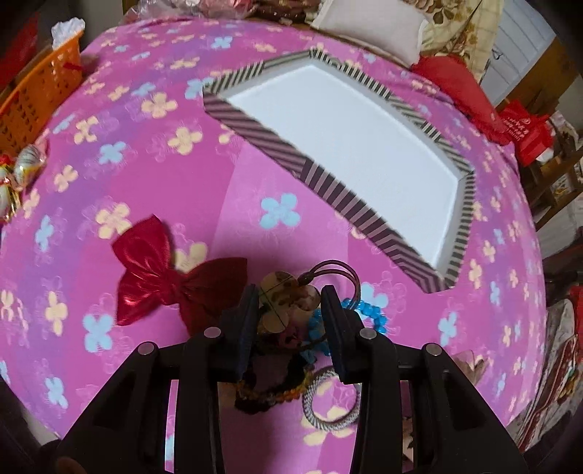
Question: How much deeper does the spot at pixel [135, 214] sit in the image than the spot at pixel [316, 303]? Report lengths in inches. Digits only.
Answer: 1.7

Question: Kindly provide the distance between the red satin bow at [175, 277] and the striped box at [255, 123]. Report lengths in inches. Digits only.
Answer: 5.8

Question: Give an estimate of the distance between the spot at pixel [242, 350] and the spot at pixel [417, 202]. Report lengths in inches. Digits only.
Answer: 10.0

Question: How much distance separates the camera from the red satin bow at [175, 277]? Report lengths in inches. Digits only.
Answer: 5.6

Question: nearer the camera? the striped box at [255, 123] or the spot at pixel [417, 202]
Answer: striped box at [255, 123]

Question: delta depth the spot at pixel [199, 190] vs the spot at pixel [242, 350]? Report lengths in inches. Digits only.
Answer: 4.5

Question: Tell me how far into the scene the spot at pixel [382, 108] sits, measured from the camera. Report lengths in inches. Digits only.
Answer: 11.5

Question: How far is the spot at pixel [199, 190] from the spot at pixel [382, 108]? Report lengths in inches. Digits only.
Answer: 11.8

